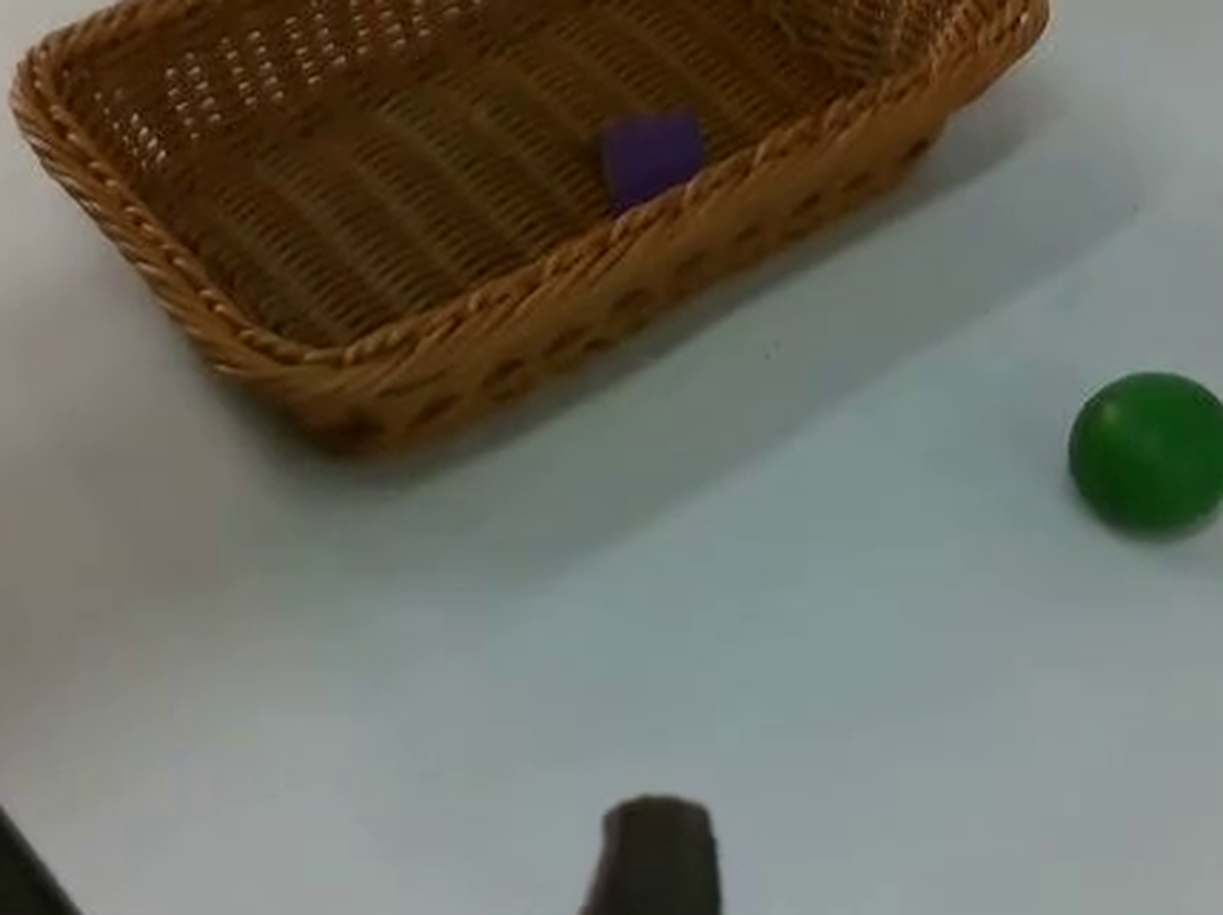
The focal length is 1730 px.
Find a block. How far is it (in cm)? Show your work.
Pixel: (657, 155)
Edge pixels: (601, 174), (704, 140)
Size in the image = √((704 - 601)² + (174 - 140)²) = 108 px
Real size ≈ 3.5 cm
Depth = focal length · real size / size in the image = 1730 · 3.5 / 108 = 56.1 cm
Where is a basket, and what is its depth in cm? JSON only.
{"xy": [497, 363], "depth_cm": 49.6}
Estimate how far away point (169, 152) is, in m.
0.585
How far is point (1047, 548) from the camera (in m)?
0.488
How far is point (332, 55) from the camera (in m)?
0.606
